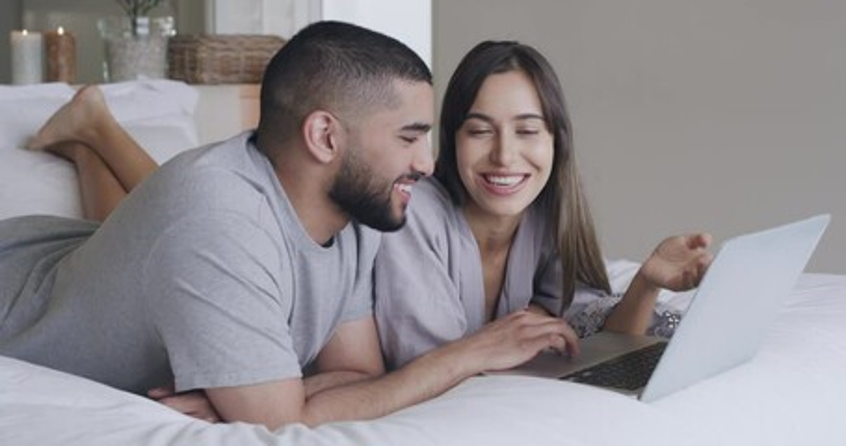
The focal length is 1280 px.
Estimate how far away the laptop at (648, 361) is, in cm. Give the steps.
Edge pixels: (550, 378), (830, 215)
True size ≈ 37.0 cm
Apparent size = √((830 - 550)² + (378 - 215)²) = 324 px
Depth = focal length × true size / apparent size = 1280 × 37.0 / 324 = 146.2 cm
